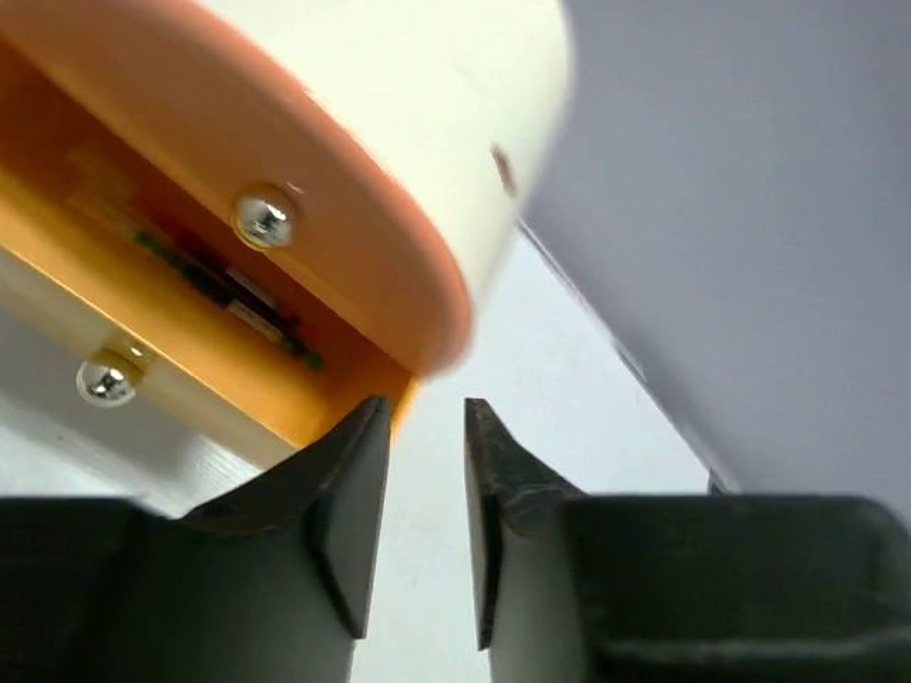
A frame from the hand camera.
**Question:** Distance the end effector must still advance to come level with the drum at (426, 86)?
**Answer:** 11.0 cm

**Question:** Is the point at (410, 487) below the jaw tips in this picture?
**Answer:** yes

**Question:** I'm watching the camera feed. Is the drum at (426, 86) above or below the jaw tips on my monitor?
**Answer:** above

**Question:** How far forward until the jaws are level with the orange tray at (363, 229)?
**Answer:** 7.3 cm

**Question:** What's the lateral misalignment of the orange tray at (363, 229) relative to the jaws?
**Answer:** left 2.3 cm

